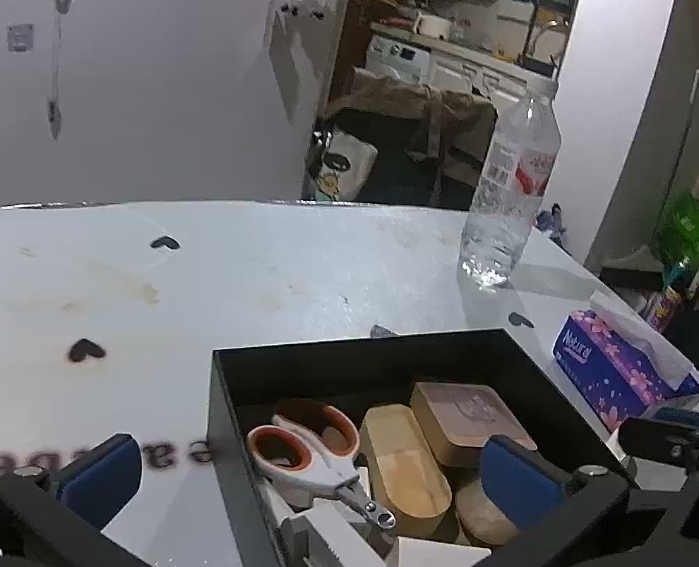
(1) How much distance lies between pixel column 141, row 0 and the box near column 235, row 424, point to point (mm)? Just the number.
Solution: 973
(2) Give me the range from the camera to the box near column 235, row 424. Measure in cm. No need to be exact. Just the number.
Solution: 22
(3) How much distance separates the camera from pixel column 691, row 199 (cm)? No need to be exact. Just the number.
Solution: 168
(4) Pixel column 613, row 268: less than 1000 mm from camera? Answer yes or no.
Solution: no
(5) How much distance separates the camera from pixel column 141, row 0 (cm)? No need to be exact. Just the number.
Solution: 88
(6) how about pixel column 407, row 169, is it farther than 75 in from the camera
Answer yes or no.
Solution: no
